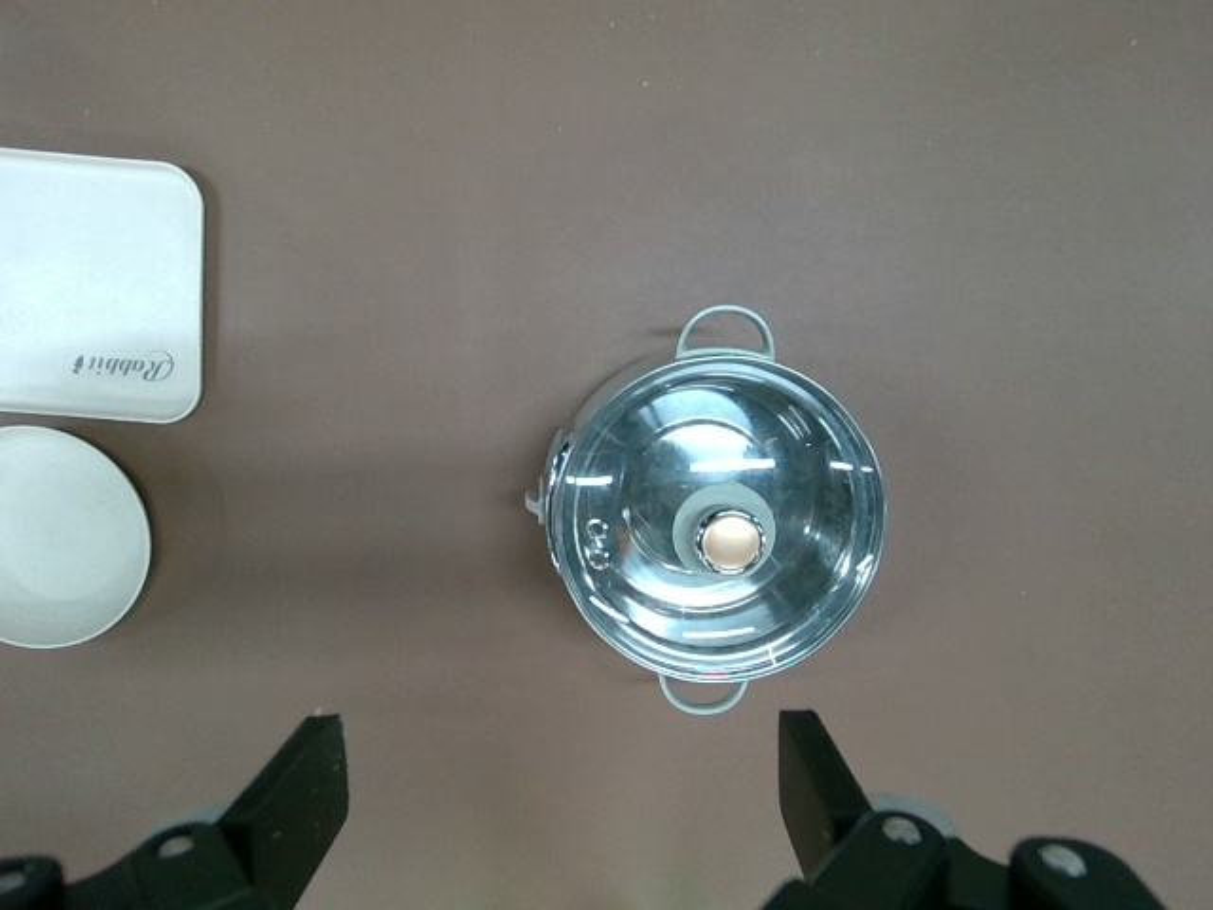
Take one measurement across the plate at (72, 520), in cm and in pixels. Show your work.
Real size ~ 18.5 cm
Opposite edges: (75, 438), (75, 643)
Apparent size = 643 - 438 = 205 px
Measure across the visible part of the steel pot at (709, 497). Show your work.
Real size ~ 23.9 cm
Opposite edges: (589, 624), (837, 403)
Apparent size = sqrt((837 - 589)**2 + (624 - 403)**2) = 332 px
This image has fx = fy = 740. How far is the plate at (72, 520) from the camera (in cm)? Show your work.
Depth = focal length * real size / apparent size = 740 * 18.5 / 205 = 66.8 cm
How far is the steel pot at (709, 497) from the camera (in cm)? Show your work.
Depth = focal length * real size / apparent size = 740 * 23.9 / 332 = 53.3 cm
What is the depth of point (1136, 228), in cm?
63.5
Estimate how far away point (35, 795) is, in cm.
68.8
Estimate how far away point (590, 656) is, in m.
0.68
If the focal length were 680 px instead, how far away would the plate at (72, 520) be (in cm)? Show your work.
Depth = focal length * real size / apparent size = 680 * 18.5 / 205 = 61.4 cm
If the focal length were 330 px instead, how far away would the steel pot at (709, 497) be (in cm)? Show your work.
Depth = focal length * real size / apparent size = 330 * 23.9 / 332 = 23.8 cm
